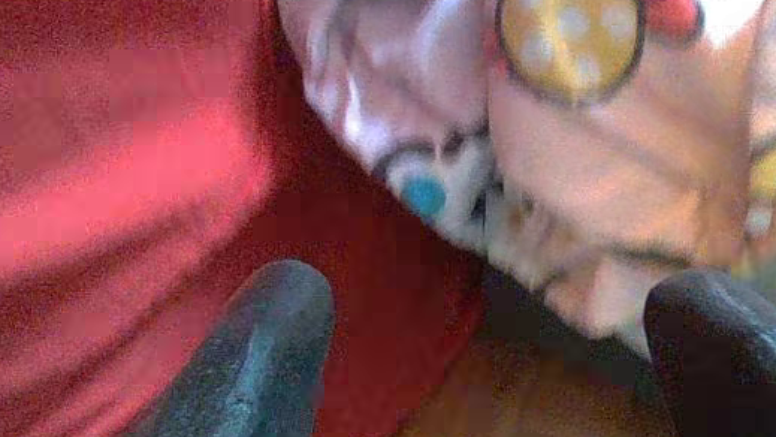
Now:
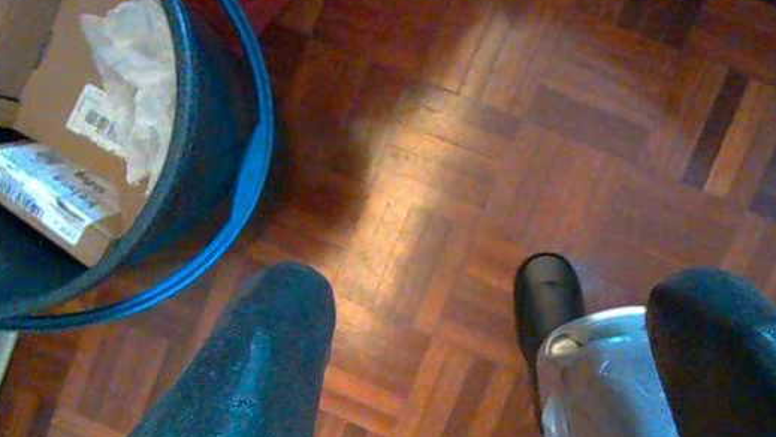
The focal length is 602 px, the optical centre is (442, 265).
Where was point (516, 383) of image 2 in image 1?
out of view
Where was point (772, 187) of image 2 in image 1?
out of view
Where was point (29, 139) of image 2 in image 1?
out of view
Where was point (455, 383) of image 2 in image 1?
out of view
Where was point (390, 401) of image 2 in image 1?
out of view
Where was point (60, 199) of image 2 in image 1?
out of view
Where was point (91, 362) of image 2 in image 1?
out of view
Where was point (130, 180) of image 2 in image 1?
out of view
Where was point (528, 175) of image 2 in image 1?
out of view
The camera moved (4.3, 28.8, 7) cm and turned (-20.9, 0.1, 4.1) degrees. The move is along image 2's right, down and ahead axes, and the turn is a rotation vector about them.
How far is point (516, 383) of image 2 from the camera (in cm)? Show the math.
Match in image 1: out of view, so can't triangulate
Depth ≈ 63.8 cm
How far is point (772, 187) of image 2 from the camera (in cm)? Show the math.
Match in image 1: out of view, so can't triangulate
Depth ≈ 60.5 cm
